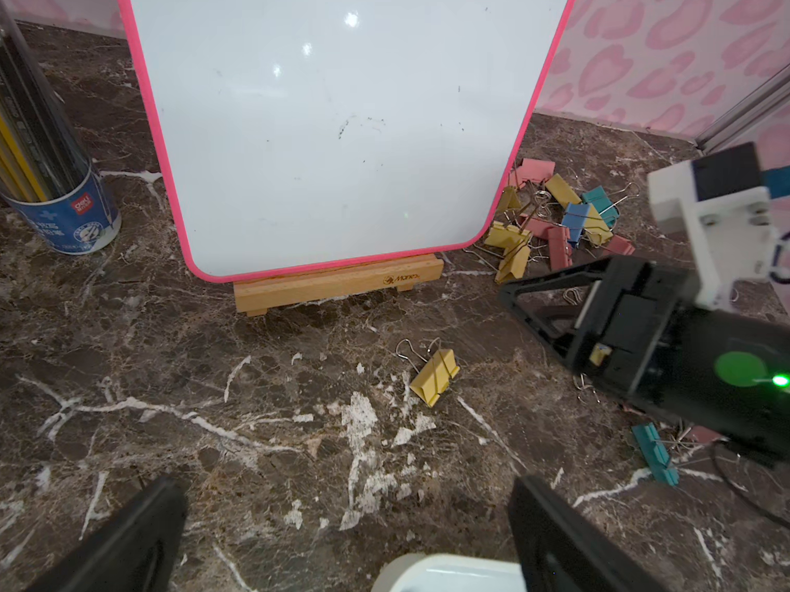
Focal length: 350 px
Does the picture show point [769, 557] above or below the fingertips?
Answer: below
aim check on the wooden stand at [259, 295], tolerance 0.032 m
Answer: no
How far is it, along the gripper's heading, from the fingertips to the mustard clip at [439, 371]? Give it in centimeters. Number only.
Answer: 20
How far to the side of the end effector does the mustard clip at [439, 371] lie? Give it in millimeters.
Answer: 87 to the right
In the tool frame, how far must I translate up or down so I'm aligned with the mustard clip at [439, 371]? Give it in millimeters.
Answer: 120 down
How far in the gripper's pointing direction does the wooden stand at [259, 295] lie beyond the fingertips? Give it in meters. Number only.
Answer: 0.19
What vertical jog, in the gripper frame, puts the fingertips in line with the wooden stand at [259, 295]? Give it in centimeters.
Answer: 4 down
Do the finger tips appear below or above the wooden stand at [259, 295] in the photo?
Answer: below
